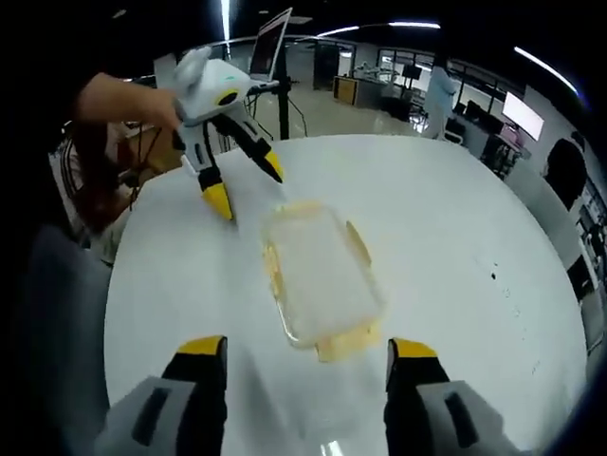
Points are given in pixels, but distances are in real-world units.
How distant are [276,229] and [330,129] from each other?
2.65 m

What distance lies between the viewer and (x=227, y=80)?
13.8 centimetres

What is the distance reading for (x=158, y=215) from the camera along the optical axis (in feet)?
0.96

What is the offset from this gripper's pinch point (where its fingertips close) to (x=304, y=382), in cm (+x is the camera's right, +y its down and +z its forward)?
(-1.1, 7.3, 2.4)

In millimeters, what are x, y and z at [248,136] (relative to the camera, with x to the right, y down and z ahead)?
(-72, -137, 224)

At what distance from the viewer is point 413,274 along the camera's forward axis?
8.92 inches

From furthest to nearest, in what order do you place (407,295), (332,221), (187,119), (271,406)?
(332,221)
(407,295)
(187,119)
(271,406)

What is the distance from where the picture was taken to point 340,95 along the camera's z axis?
12.134ft

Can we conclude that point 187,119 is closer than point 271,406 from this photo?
No

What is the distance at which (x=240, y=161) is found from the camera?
15.66 inches

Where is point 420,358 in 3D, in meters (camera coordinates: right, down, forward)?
(0.058, 0.058, 0.075)

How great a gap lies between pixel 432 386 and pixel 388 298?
160 mm

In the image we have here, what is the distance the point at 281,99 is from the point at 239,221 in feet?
1.90

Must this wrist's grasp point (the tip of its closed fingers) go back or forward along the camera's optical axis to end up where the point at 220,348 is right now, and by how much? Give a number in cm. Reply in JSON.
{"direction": "back", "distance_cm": 4.2}

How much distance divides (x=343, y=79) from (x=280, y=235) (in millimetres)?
4858

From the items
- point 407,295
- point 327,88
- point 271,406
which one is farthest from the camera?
point 327,88

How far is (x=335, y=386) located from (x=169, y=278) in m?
0.23

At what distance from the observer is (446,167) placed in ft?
1.46

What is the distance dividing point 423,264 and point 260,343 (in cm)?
22.4

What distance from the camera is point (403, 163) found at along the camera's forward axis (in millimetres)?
419

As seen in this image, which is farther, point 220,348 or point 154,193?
point 154,193

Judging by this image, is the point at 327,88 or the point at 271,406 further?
the point at 327,88

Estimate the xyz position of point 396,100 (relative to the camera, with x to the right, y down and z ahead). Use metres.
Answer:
(2.004, -3.092, 3.162)

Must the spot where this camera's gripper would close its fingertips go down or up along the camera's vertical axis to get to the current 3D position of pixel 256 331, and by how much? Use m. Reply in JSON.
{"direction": "down", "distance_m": 0.034}

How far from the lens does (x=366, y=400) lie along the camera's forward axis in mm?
137

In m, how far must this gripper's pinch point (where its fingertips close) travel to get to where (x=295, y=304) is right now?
0.08

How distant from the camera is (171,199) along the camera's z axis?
319 millimetres
